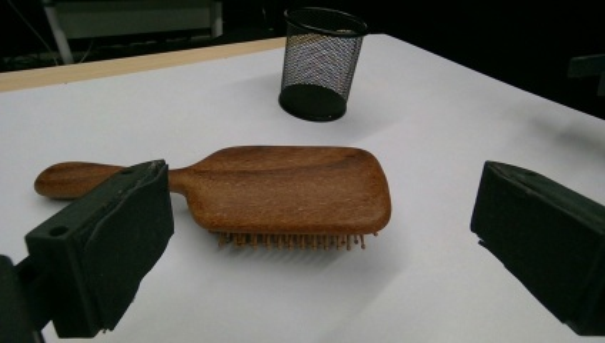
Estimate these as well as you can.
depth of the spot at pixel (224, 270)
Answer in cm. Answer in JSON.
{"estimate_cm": 19.5}
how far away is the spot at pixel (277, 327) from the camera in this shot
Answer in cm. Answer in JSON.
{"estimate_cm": 17.3}
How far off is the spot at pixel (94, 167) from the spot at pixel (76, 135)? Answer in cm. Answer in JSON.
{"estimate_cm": 8.3}
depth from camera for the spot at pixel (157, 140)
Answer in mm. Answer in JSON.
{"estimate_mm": 283}
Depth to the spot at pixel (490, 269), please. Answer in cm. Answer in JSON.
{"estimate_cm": 22.8}
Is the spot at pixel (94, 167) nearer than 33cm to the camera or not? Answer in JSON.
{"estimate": true}
